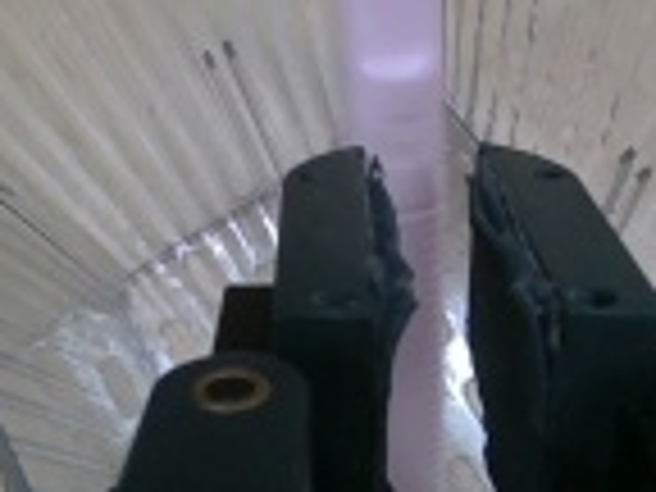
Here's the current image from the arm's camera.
Q: Determine whether the surface at 225,220 is positioned farther from the camera than the toothbrush near 389,15.
A: Yes
Q: Depth of the surface at 266,38 from the viewer, in cm? Answer in a sentence.
A: The distance from the camera to the surface at 266,38 comes out to 15.1 centimetres.
Q: If you measured straight from the toothbrush near 389,15 to the surface at 225,220 with a ruler, what would you get, in cm? Answer in a sentence.
A: distance from the toothbrush near 389,15 to the surface at 225,220 is roughly 10.0 centimetres
Q: Is the surface at 34,111 further away from the camera than the surface at 630,476?
A: Yes
